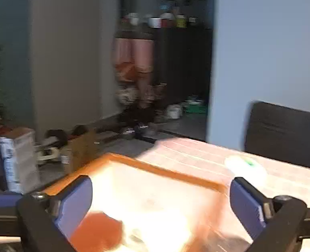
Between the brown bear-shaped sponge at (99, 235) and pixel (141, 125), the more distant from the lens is pixel (141, 125).
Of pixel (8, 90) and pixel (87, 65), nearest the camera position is pixel (8, 90).
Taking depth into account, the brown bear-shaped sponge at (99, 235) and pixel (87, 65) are 8.0ft apart.
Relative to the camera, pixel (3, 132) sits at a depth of 5.9ft.
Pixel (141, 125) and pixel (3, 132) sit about 4.7ft from each other.
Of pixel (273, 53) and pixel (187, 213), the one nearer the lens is pixel (187, 213).
